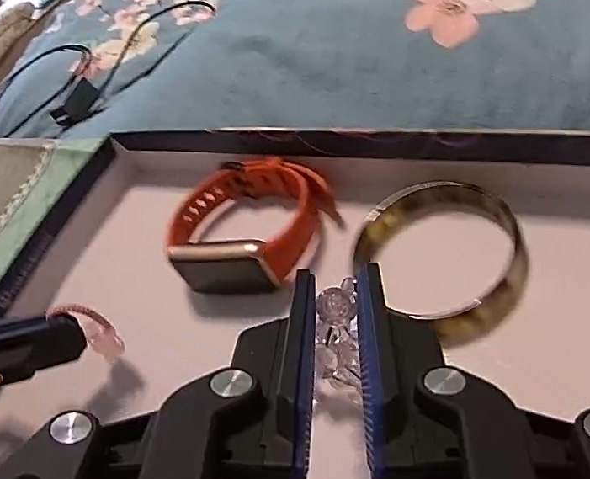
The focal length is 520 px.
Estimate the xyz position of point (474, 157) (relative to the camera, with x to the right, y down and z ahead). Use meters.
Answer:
(0.064, -0.028, 0.176)

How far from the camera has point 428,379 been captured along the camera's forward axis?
0.082 meters

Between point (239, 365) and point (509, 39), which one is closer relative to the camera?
point (239, 365)

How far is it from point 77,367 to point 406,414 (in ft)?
0.608

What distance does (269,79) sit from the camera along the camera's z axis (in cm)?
43.3

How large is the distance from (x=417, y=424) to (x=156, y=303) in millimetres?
167

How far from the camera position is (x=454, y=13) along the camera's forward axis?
368mm

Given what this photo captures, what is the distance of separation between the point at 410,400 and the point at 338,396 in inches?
3.37

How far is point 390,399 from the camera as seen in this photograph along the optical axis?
81mm

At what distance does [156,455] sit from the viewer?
6.9cm

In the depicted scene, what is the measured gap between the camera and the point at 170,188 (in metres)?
0.272

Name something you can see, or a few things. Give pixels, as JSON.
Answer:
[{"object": "clear bead bracelet", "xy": [334, 325]}]

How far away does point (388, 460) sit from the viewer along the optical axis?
73 millimetres

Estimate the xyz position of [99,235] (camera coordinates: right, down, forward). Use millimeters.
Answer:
(-109, 0, 275)

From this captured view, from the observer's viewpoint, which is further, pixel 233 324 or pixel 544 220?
pixel 233 324

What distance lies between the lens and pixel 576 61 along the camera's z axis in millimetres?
304

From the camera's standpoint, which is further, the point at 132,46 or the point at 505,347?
the point at 132,46
